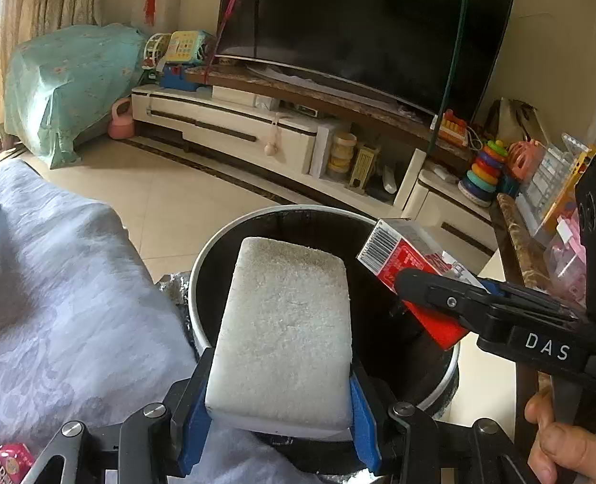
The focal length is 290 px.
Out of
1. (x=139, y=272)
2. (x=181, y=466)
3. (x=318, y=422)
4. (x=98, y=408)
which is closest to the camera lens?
(x=181, y=466)

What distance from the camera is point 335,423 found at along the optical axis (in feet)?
0.275

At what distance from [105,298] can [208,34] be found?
147.5 cm

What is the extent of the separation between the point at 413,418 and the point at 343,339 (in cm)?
4.3

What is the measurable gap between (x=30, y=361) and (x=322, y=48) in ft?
4.031

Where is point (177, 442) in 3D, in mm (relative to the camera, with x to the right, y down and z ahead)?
(-31, 51, 60)

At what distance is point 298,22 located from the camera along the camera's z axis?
0.959m

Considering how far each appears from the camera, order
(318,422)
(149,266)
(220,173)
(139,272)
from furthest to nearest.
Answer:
(220,173) > (149,266) > (139,272) > (318,422)

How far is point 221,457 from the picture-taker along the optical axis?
131 mm

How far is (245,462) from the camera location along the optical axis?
133mm

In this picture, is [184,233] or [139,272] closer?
[139,272]

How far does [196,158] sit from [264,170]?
366 millimetres

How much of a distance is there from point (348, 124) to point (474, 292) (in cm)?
105.3

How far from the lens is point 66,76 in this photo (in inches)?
39.60

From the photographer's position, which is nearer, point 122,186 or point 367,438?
point 367,438

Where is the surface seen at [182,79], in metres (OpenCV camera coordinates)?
(-0.526, -0.792, 1.206)

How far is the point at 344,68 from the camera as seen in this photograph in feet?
3.283

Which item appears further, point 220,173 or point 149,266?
point 220,173

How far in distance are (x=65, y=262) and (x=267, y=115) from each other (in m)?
1.021

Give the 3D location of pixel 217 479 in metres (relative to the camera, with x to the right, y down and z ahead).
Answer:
(-0.042, 0.127, 0.120)

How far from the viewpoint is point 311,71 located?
106.2 centimetres

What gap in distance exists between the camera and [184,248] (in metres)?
0.988

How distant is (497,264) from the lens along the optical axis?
0.755 meters
